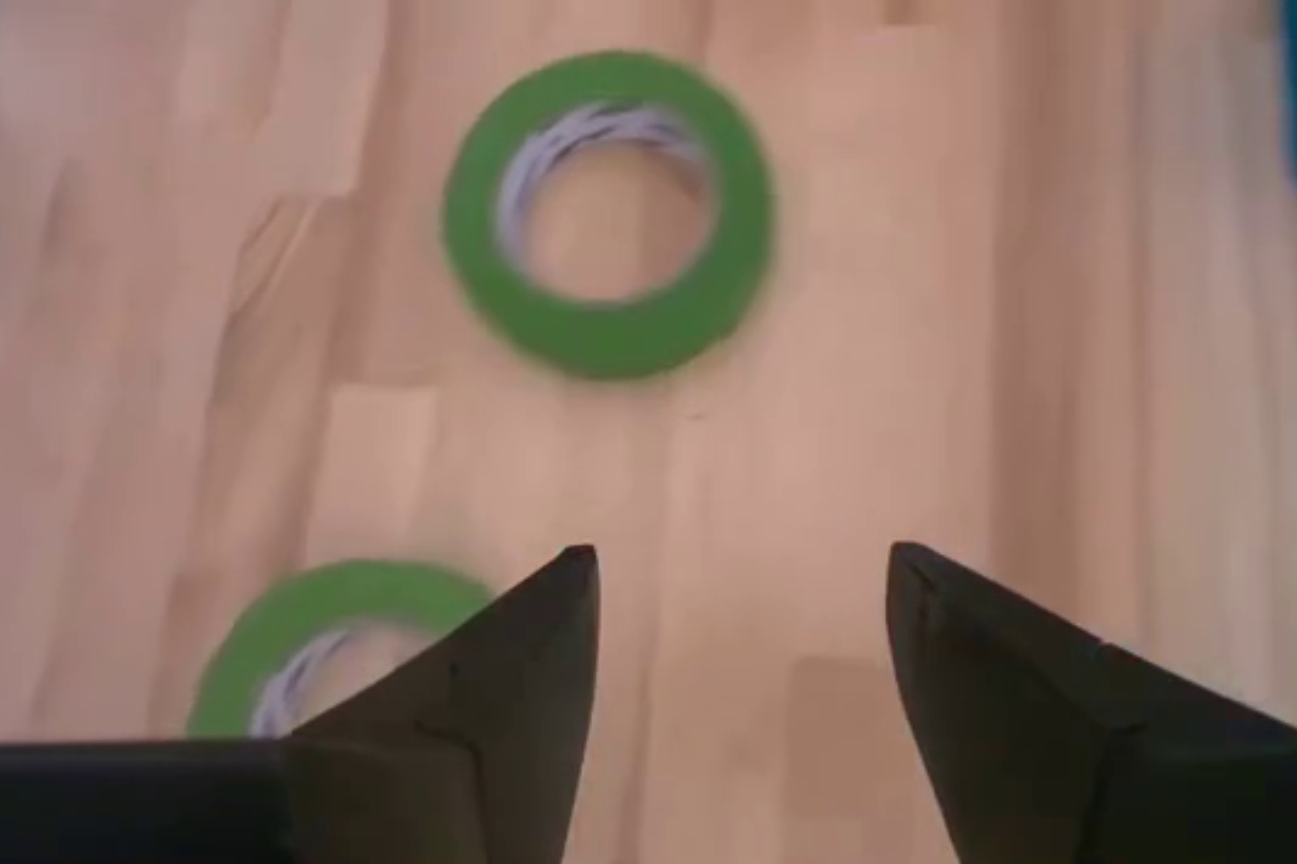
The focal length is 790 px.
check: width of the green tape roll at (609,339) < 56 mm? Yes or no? no
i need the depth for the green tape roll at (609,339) 28 cm
